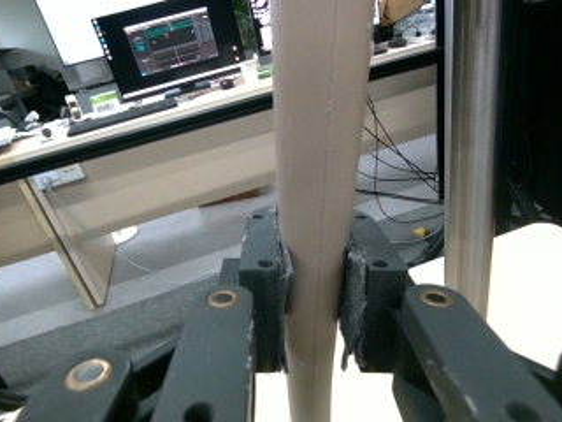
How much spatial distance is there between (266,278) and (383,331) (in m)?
0.028

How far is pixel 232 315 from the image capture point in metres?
0.068

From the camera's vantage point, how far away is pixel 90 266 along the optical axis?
1.622 metres

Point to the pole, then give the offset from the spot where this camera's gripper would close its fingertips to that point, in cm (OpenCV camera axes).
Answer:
[473,150], offset (6.4, -3.0, 2.9)

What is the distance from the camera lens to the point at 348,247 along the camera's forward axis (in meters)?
0.087

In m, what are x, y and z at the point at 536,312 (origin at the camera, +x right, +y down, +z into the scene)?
(0.295, 0.117, 0.440)

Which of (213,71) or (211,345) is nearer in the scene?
(211,345)

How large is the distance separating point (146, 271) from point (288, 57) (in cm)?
190.9

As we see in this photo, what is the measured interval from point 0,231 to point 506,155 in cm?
180.9

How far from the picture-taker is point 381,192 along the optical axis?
2.076m

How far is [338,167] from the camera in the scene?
0.249 ft

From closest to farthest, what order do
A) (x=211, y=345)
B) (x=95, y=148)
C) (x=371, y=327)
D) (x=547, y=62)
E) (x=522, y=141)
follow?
(x=211, y=345) < (x=371, y=327) < (x=95, y=148) < (x=547, y=62) < (x=522, y=141)

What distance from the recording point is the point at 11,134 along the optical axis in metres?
1.448

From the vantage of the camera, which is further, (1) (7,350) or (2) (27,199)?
(1) (7,350)

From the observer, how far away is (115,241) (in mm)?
2048

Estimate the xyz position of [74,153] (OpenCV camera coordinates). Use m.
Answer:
(-0.617, -0.171, 1.126)

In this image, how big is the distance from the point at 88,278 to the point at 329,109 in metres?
1.746

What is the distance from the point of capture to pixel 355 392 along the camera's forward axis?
0.394 metres
